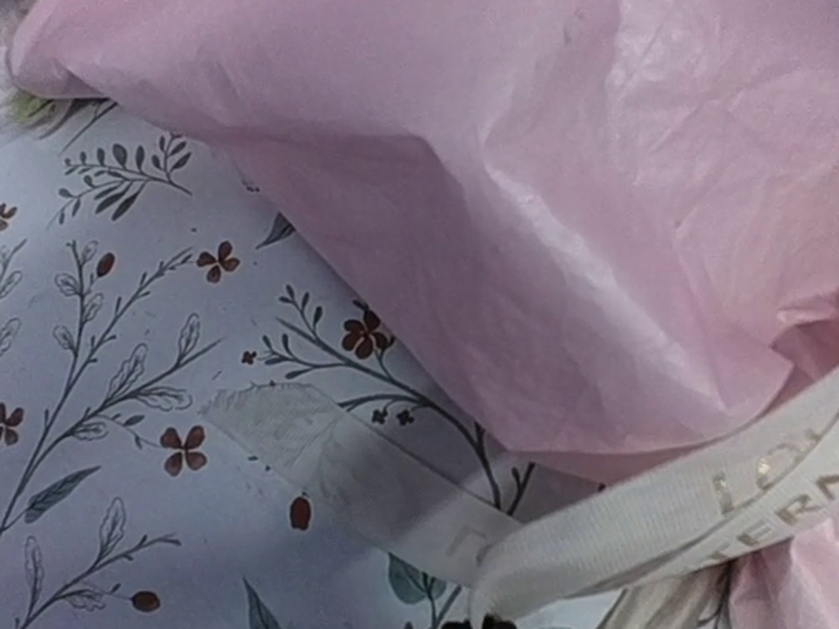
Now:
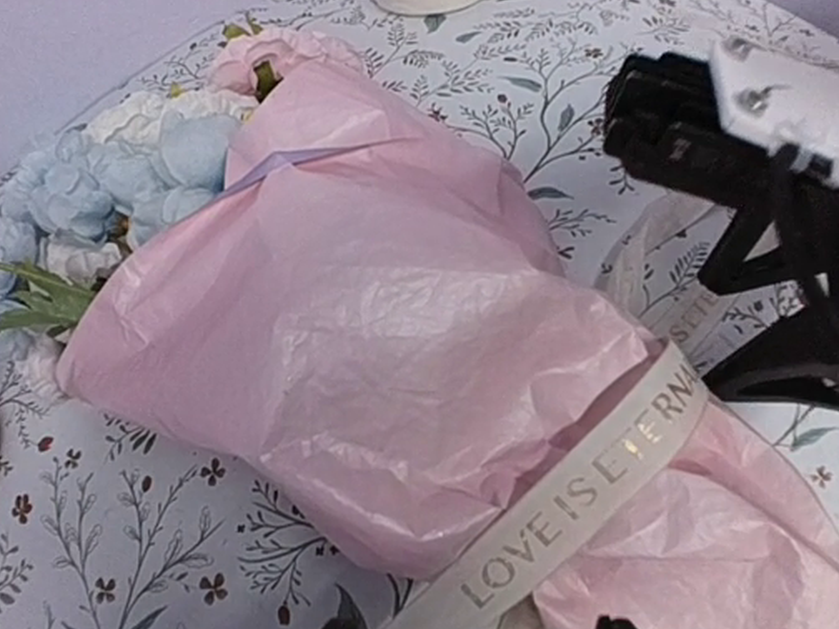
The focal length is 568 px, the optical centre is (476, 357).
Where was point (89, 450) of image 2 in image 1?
[29, 207]
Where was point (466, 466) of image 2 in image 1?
[764, 307]
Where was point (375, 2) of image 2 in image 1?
out of view
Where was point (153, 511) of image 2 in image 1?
[107, 309]
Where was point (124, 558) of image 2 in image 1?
[44, 377]
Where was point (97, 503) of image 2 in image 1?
[22, 285]
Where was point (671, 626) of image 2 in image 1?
out of view
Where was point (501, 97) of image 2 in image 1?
out of view
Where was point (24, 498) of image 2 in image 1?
out of view
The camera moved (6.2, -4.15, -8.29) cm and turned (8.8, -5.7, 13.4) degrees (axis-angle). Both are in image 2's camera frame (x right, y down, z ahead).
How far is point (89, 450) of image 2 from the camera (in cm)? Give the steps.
Match in image 1: (29, 207)
Lens distortion: too large to triangulate
Depth ≈ 24.9 cm
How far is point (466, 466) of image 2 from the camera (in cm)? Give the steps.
Match in image 1: (764, 307)
Lens distortion: too large to triangulate
Depth ≈ 17.2 cm
